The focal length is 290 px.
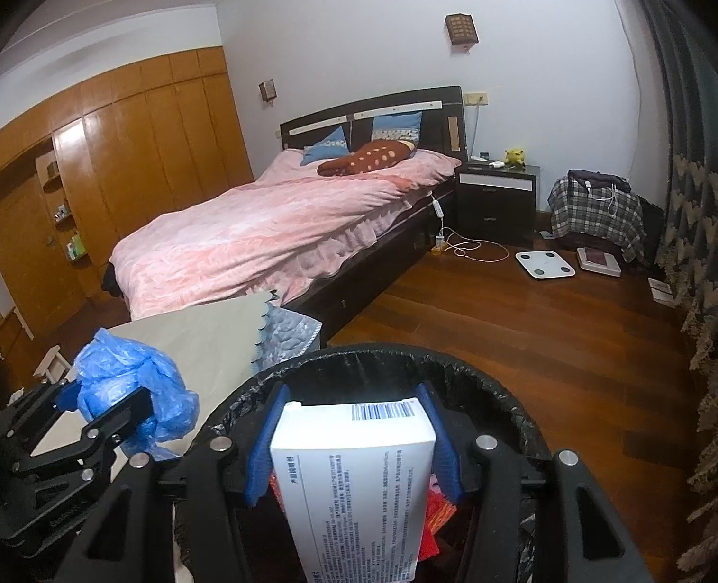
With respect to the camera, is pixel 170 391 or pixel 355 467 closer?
pixel 355 467

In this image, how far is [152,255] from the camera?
0.832 metres

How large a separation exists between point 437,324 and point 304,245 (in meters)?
0.605

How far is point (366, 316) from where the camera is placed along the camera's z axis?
1.261m

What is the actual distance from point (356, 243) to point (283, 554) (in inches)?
43.77

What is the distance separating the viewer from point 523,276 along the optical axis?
1319 millimetres

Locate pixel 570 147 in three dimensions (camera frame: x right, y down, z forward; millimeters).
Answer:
(1345, -947, 1320)

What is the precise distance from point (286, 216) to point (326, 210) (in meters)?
0.161

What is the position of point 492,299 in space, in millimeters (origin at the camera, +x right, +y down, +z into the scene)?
(600, 27, 1213)

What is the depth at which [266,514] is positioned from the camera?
0.825ft

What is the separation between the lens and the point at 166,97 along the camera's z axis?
223.6 centimetres

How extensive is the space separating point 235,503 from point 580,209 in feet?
6.132

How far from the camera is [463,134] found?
1.714 meters

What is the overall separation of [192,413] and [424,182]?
1602mm

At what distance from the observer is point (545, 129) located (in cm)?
137.5

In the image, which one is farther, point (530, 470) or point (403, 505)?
point (403, 505)

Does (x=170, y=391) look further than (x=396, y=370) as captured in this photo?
No

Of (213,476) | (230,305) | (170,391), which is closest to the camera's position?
(213,476)

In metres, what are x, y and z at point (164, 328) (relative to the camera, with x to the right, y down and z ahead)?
(-0.407, 0.070, 0.507)

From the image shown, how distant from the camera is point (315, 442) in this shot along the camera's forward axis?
8.2 centimetres

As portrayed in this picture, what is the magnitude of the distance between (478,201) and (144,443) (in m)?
1.833

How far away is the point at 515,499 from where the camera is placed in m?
0.047

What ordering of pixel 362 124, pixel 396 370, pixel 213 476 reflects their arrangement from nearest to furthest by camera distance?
pixel 213 476 → pixel 396 370 → pixel 362 124
